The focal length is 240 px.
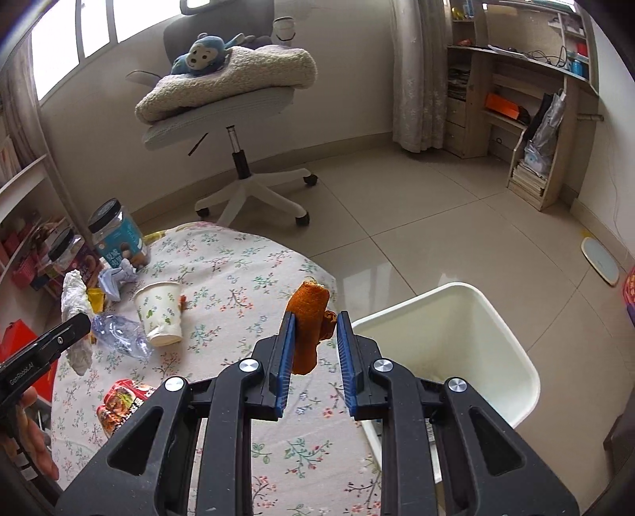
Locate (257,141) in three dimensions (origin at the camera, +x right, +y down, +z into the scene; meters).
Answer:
(-0.323, -0.636, 1.190)

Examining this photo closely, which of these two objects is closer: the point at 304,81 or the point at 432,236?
the point at 304,81

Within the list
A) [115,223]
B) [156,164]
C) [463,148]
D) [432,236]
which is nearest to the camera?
[115,223]

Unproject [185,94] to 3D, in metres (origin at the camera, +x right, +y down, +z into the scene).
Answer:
(-0.352, -0.443, 0.473)

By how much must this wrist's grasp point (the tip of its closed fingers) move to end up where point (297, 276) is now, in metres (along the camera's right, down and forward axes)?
(-0.031, -0.011, 0.244)

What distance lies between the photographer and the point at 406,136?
1163mm

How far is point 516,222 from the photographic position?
30.41 inches

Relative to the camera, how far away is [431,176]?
1070 mm

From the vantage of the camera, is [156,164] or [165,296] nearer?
[165,296]

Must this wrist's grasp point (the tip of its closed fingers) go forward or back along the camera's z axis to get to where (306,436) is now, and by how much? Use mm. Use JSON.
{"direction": "forward", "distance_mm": 78}

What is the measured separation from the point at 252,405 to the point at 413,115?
1369mm

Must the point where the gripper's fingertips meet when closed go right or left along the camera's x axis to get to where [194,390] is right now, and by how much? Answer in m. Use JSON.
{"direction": "left", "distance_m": 0.044}

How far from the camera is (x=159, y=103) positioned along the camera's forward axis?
1.560 ft

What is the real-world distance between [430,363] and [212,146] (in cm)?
131.8

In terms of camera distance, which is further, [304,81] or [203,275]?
[304,81]

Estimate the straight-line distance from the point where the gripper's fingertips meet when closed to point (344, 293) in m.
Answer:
0.55

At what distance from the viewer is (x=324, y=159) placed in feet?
4.35

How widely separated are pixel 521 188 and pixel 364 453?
1310 millimetres

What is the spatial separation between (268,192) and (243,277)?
579mm

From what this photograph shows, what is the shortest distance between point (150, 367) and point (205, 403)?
1.074 ft

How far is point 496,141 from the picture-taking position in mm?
1191

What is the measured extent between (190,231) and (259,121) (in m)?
0.90

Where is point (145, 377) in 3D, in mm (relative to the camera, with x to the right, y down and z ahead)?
(-257, 176, 268)

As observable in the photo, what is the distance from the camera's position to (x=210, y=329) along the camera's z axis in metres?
0.32

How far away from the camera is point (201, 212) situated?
1063 millimetres

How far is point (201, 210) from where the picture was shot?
3.485 feet

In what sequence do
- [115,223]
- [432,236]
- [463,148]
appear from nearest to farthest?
1. [115,223]
2. [432,236]
3. [463,148]
